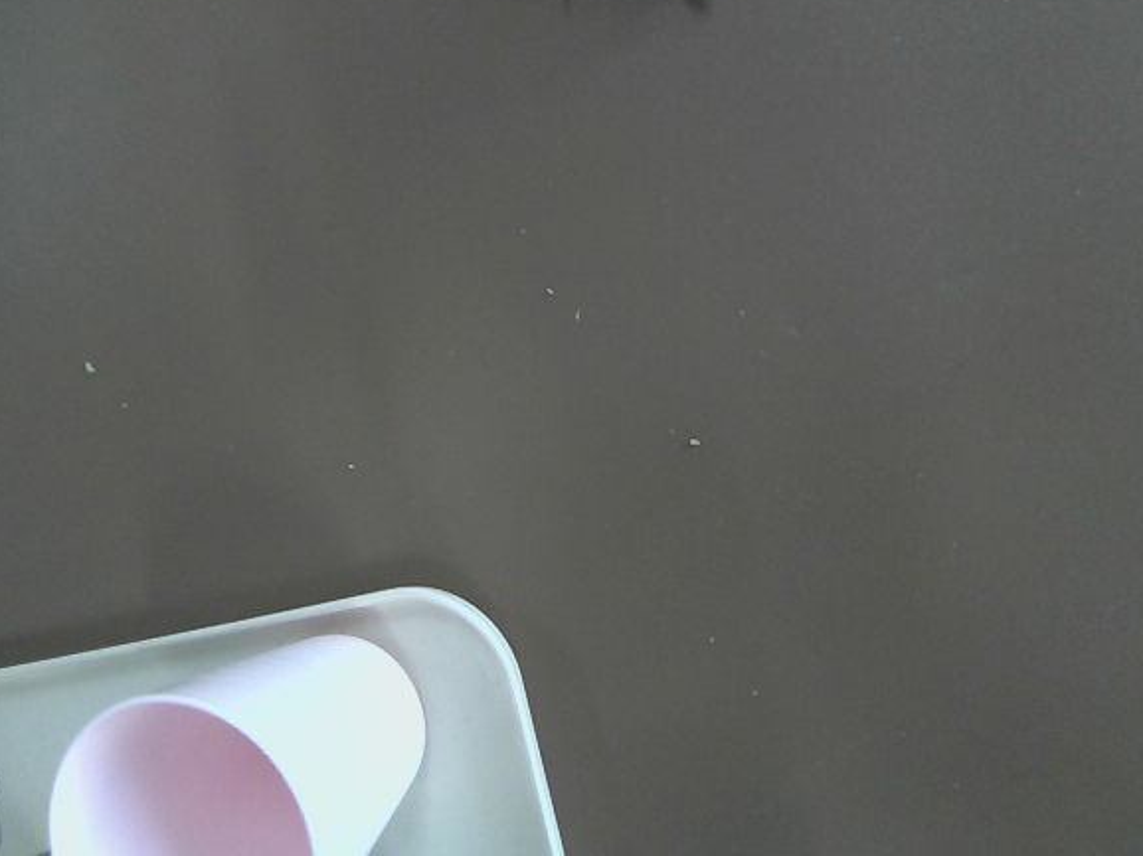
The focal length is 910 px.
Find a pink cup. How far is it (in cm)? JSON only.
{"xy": [287, 752], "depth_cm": 22.2}
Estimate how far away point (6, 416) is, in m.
0.333
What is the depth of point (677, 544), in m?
0.267
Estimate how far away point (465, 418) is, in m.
0.284
